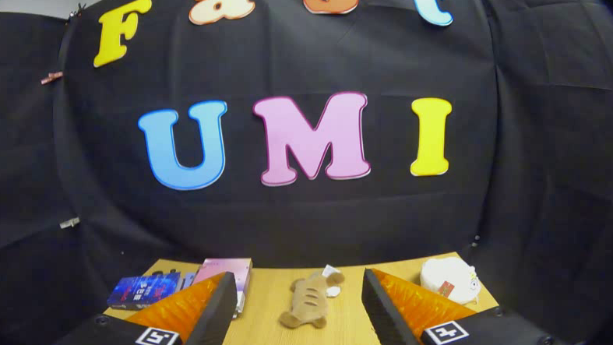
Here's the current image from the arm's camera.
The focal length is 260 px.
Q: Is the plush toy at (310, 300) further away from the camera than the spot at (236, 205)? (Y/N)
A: N
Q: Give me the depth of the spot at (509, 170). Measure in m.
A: Roughly 0.798 m.
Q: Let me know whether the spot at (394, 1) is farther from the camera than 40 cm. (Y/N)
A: Y
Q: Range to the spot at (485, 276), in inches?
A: Its depth is about 35.6 in.
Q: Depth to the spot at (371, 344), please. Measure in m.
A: About 0.445 m.
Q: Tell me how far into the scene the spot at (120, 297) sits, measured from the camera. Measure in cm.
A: Around 55.2 cm.
